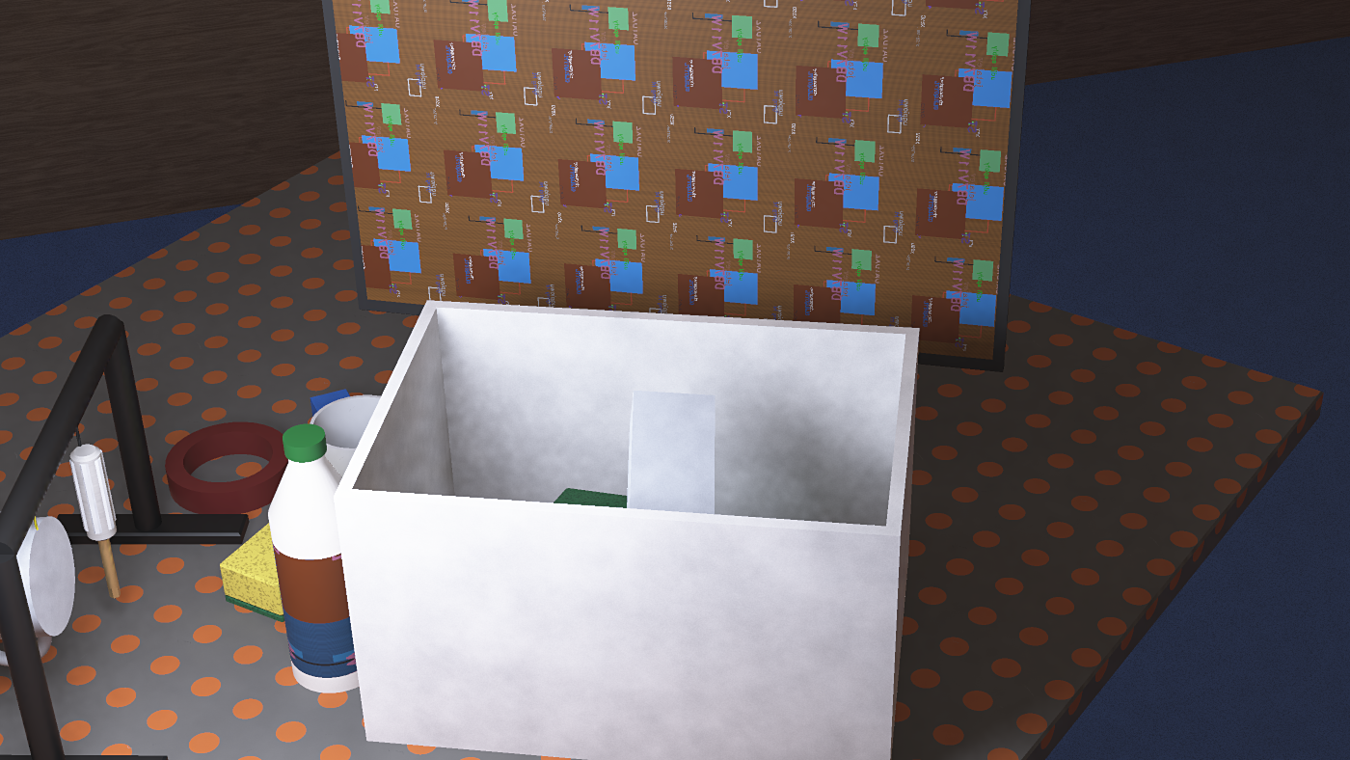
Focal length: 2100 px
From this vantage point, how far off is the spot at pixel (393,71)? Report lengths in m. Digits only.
1.66
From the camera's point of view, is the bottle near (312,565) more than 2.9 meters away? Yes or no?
no
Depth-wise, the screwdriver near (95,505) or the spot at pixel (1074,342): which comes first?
screwdriver near (95,505)
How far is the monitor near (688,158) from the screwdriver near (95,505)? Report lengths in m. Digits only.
0.52
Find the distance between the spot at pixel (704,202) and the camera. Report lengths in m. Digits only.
1.66
